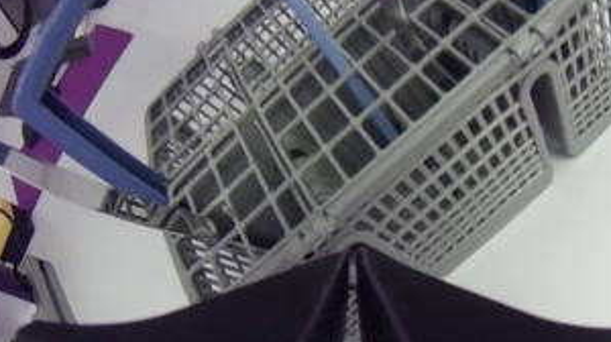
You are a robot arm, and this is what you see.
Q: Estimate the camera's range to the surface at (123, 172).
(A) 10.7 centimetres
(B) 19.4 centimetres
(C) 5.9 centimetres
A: B
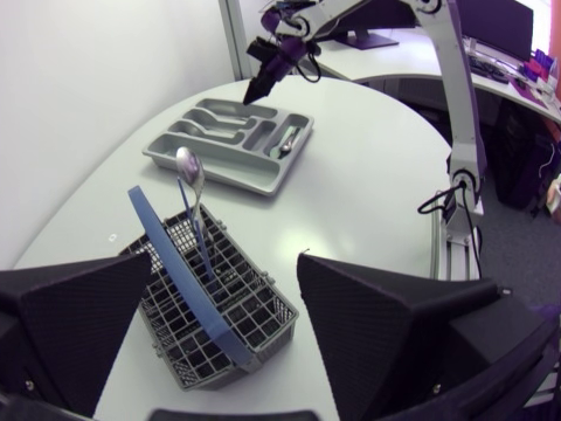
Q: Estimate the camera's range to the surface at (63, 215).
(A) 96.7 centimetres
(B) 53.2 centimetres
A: B
